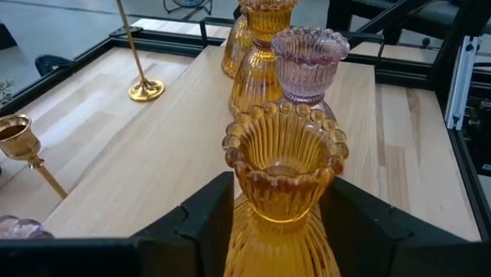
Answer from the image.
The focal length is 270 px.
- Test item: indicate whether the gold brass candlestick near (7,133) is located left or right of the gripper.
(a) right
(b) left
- b
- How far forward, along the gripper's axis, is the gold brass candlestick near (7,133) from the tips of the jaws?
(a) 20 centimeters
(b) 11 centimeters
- b
